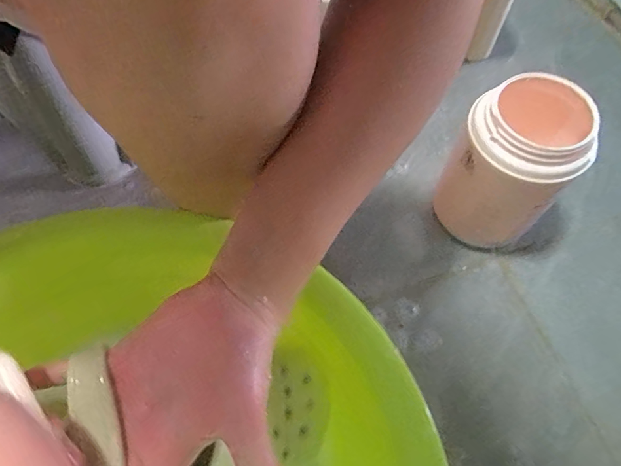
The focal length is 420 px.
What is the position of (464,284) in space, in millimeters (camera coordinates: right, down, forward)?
(190, 64, 520)

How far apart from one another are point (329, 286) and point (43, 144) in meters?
0.457

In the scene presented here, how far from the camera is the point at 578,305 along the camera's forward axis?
1.644 feet

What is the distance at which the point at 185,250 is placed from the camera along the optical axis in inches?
13.44

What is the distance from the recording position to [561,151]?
372mm

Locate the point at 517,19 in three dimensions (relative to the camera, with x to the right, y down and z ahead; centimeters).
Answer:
(34.5, -35.6, 69.9)

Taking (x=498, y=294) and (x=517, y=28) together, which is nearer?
(x=498, y=294)

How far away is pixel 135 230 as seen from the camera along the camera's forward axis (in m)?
0.343

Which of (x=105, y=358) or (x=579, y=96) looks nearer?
(x=105, y=358)

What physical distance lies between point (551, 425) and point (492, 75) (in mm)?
544

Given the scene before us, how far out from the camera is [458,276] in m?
0.525

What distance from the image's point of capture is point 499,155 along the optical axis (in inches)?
15.84

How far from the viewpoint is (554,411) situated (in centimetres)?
44.7

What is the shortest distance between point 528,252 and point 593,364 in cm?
14.1

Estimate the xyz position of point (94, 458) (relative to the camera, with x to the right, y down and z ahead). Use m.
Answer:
(-0.114, 0.120, 0.223)

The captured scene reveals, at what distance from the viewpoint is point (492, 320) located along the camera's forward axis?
493mm

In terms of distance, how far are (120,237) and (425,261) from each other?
1.183 ft

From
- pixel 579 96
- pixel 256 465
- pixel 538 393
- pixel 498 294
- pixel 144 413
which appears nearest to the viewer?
pixel 256 465

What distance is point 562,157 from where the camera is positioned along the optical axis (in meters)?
0.377

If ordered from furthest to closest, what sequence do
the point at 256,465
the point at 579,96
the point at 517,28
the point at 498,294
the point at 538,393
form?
the point at 517,28
the point at 498,294
the point at 538,393
the point at 579,96
the point at 256,465

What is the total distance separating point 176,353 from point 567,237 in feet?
1.576

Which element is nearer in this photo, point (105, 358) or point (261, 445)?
point (261, 445)

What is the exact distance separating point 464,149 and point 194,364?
0.346 meters
